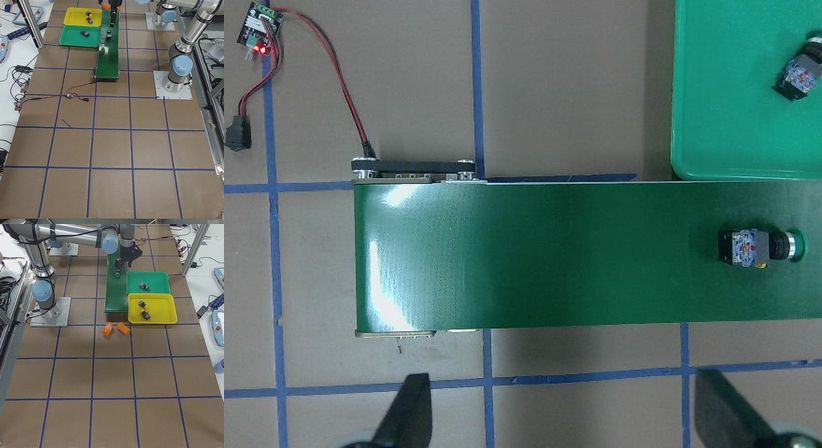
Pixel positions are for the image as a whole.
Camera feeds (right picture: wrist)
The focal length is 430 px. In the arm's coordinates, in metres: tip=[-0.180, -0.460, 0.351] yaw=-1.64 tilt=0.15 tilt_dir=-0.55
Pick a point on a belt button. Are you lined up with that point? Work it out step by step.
Belt button: at (755, 248)
Going straight down, the gripper lands at: (521, 287)
Offset right in the image ≈ 0.236 m
Offset up in the image ≈ 0.035 m
Image right, in the arm's axes = (cos(yaw), sin(yaw)) = (cos(-1.64), sin(-1.64)) = (-0.069, -0.998)
Image up, in the arm's axes = (-sin(yaw), cos(yaw)) = (0.998, -0.069)
Move = offset right × image right + offset up × image up = 0.236 × (-0.069, -0.998) + 0.035 × (0.998, -0.069) = (0.019, -0.238) m
Goal = tip + move = (-0.180, -0.460) + (0.019, -0.238) = (-0.161, -0.698) m
Length of the move = √(0.019² + (-0.238)²) = 0.239 m
Lined up (within 0.02 m)? 0.239 ≥ 0.02, so no
